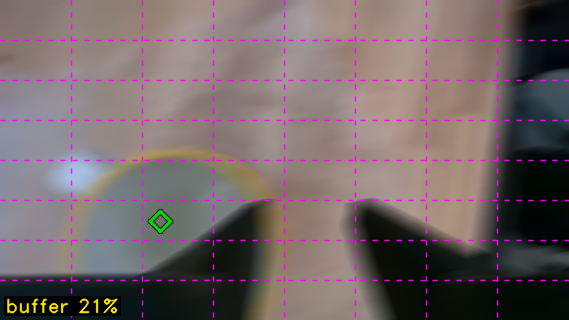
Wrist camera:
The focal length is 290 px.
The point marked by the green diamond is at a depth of 21.7 centimeters.
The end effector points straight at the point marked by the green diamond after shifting 10.6 centimeters left and 6.1 centimeters down.
